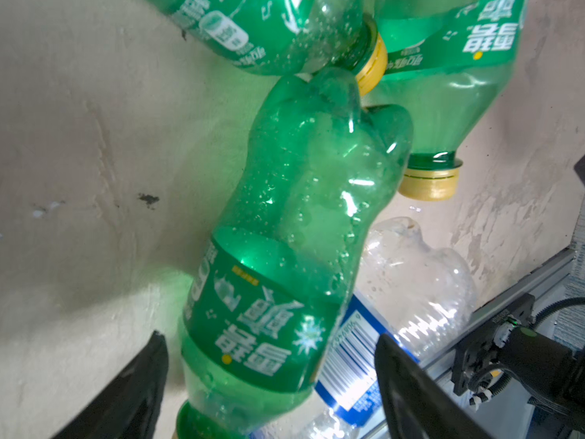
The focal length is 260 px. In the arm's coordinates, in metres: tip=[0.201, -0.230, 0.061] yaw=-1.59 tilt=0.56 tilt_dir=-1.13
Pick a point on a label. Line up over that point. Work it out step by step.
Label: at (255, 330)
Spot straight below the gripper: (269, 348)
Offset right in the picture: about -0.008 m
Offset up in the picture: about 0.014 m
Picture right, in the arm's axes = (cos(yaw), sin(yaw)) = (cos(-1.59), sin(-1.59)) = (-0.019, -1.000)
Picture up, in the arm's axes = (-sin(yaw), cos(yaw)) = (1.000, -0.019)
Move = offset right * picture right + offset up * picture up = -0.008 * (-0.019, -1.000) + 0.014 * (1.000, -0.019) = (0.014, 0.008) m
Goal = tip + move = (0.201, -0.230) + (0.014, 0.008) = (0.215, -0.222) m
Length of the move = sqrt(0.014^2 + 0.008^2) = 0.016 m
Lined up before the move (within 0.02 m)? 0.016 < 0.02, so yes
